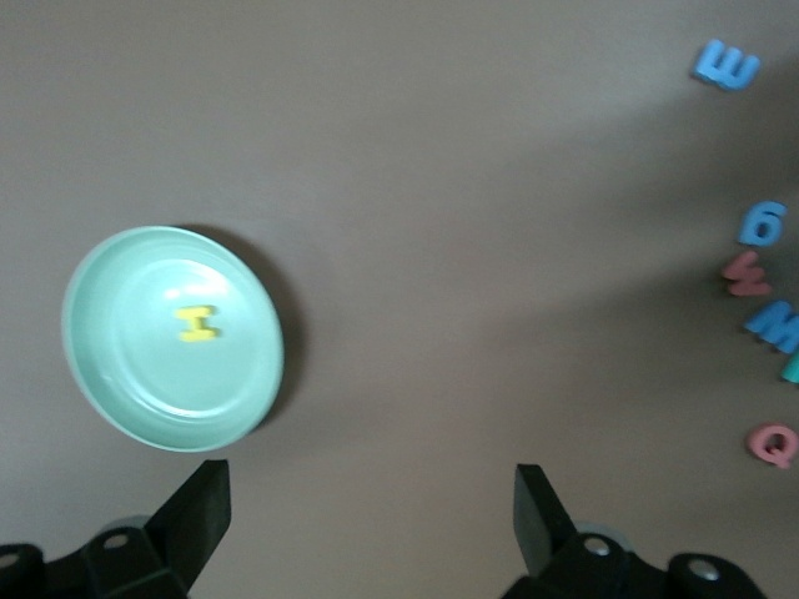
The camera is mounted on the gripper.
1. When carrying the green plate @ column 172, row 340 past obstacles, does the arm need less clearance than with the blue letter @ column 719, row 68?
A: no
B: yes
A: no
2. The left gripper takes the blue letter and the right gripper takes the green plate @ column 172, row 340, both held across their width. Which gripper is closed further, right arm or left arm?
A: left arm
B: right arm
A: left arm
3. Say someone nudges the blue letter straight toward the middle of the picture. Would it slide right or left?
A: left
B: right
A: left
